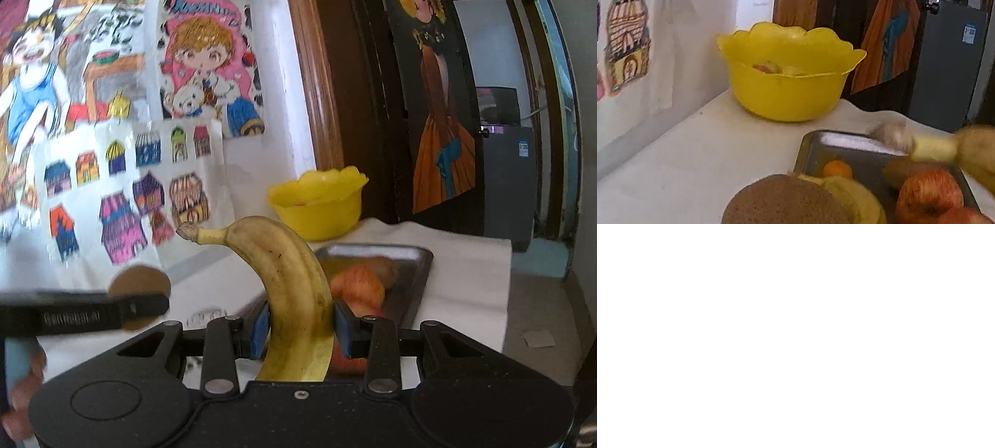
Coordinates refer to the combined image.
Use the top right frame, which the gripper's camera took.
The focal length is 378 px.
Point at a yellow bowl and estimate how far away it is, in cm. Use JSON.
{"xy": [789, 95], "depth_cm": 50.0}
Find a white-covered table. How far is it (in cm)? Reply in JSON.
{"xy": [662, 171], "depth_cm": 38.9}
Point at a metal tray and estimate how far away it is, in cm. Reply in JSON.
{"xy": [825, 146], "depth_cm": 48.8}
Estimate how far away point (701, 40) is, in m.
0.534
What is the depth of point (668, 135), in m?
0.465
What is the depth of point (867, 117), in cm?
61.0
